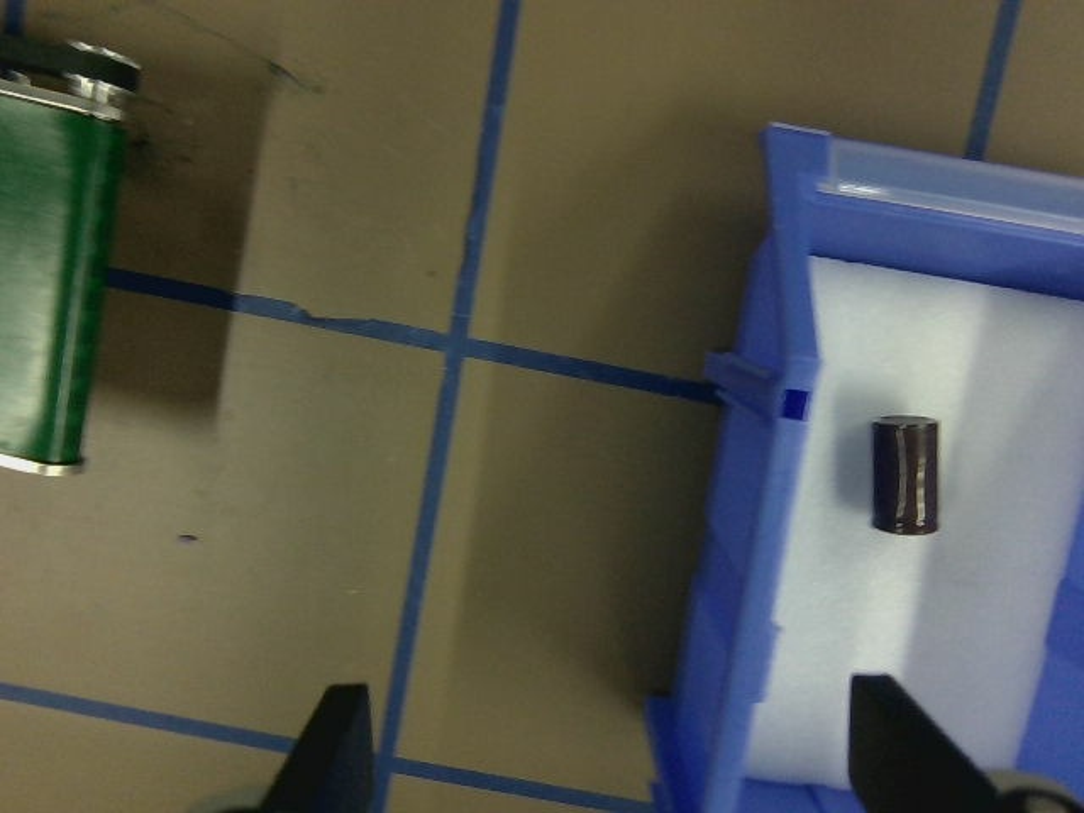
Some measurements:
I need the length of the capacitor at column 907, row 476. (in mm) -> close to 58 millimeters
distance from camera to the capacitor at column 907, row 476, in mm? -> Depth: 379 millimeters.
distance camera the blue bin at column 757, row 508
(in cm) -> The camera is 29.5 centimeters from the blue bin at column 757, row 508.
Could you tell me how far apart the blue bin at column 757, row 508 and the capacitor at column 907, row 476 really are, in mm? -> About 127 millimeters apart.
